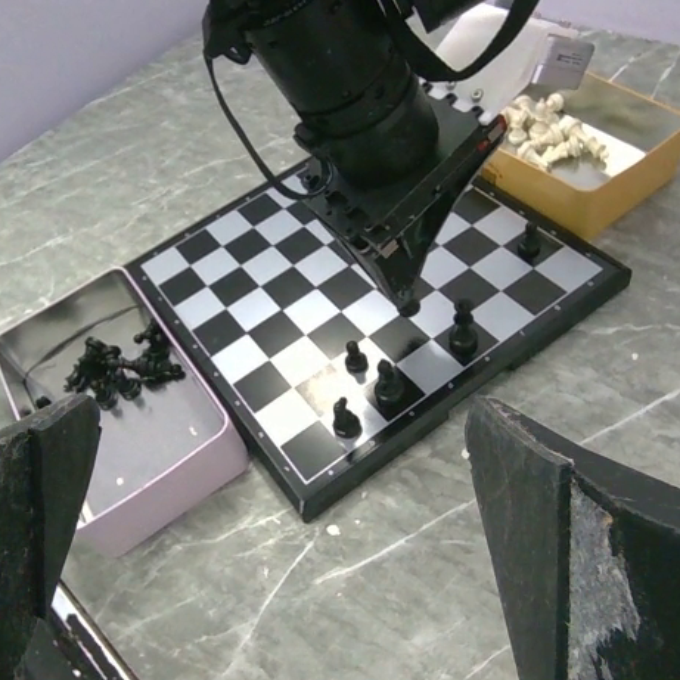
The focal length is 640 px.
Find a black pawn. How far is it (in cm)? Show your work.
Location: (465, 340)
Edges: (463, 300), (463, 356)
Size in the image = 356 - 300 = 56 px
Real size ≈ 3.8 cm
Depth = focal length × real size / size in the image = 640 × 3.8 / 56 = 43.4 cm
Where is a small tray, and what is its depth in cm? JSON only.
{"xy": [177, 438], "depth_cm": 44.6}
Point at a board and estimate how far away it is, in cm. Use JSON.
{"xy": [260, 292], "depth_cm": 49.5}
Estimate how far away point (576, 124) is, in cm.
53.5
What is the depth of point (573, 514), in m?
0.09
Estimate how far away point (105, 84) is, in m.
0.80
